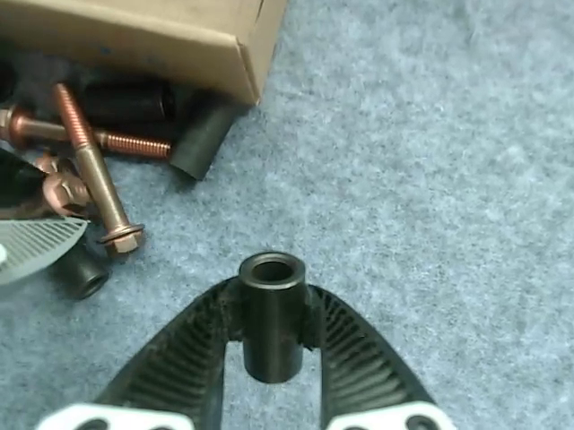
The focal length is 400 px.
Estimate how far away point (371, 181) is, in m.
0.181
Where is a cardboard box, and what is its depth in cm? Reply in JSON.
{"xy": [180, 40], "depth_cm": 13.6}
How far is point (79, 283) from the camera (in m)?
0.166
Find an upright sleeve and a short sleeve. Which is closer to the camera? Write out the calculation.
Upright sleeve: at (271, 336), depth: about 11.4 cm
Short sleeve: at (85, 277), depth: about 16.7 cm
Depths: 11.4 < 16.7
Answer: upright sleeve
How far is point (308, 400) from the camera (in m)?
0.174
